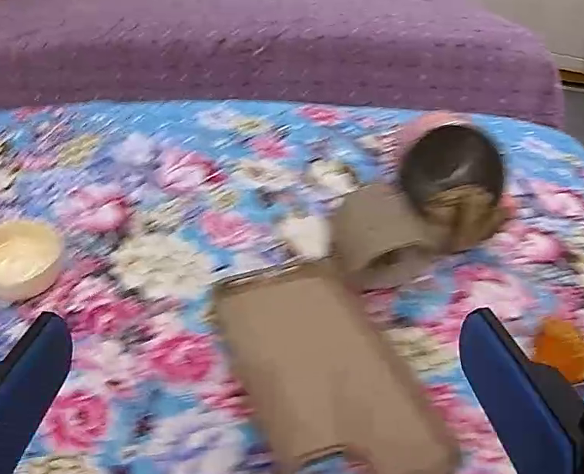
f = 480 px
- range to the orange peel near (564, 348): 21.3 cm
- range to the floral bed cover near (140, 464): 17.8 cm
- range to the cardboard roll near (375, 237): 25.9 cm
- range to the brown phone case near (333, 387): 21.5 cm
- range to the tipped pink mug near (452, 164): 30.9 cm
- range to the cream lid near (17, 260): 26.4 cm
